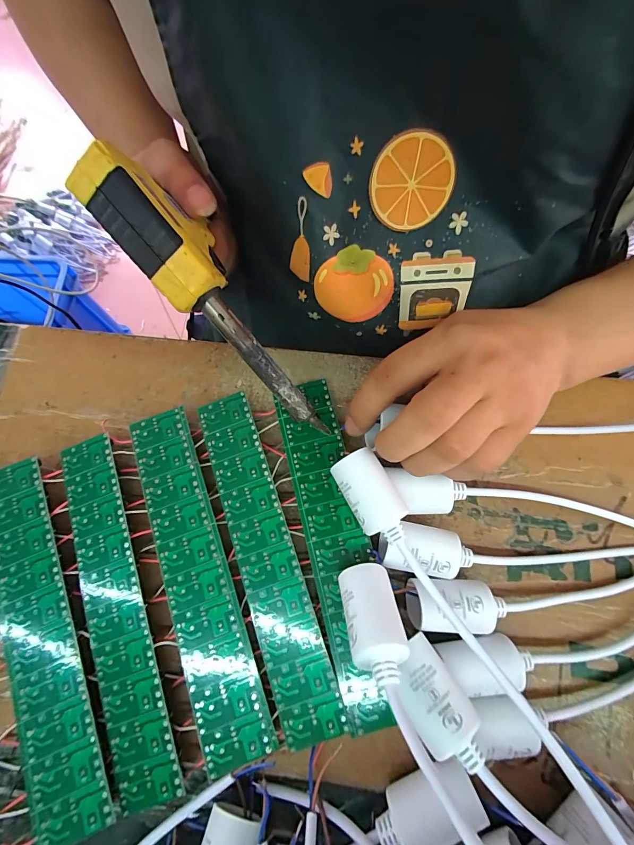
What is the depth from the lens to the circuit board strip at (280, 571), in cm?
21.3
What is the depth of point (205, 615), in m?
0.210
